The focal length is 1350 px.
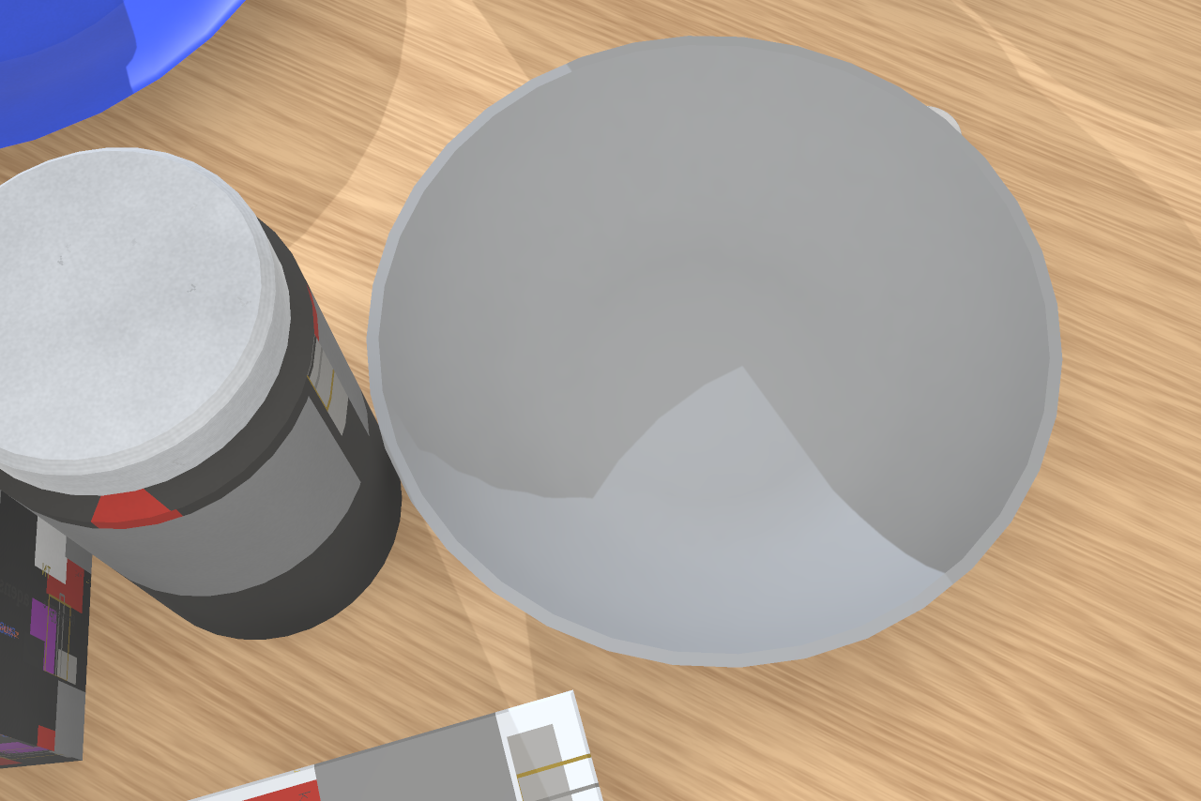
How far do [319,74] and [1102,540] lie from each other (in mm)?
257

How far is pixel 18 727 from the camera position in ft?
0.966

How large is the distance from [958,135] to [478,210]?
126 millimetres

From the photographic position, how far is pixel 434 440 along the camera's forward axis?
13.07 inches

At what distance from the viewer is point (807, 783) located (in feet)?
1.057

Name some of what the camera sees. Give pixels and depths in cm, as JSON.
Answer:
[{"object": "jar", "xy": [184, 396], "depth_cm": 22.6}]

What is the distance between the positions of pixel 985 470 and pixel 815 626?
0.058m

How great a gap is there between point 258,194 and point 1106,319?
24.0cm

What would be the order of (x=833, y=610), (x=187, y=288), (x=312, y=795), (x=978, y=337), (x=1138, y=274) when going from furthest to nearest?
(x=1138, y=274) > (x=978, y=337) > (x=833, y=610) > (x=312, y=795) > (x=187, y=288)

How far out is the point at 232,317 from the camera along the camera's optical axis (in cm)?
23.1

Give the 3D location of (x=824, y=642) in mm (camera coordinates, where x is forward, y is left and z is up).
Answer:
(299, -50, -54)

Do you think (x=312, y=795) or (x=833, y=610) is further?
(x=833, y=610)

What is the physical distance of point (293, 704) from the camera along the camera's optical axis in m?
0.332

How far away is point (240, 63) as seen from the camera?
40.4cm

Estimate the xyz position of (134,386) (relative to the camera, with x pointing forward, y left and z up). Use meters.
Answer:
(0.226, 0.078, 0.002)

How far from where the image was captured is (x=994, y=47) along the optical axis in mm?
399

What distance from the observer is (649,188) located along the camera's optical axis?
14.71 inches

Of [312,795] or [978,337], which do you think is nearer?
[312,795]
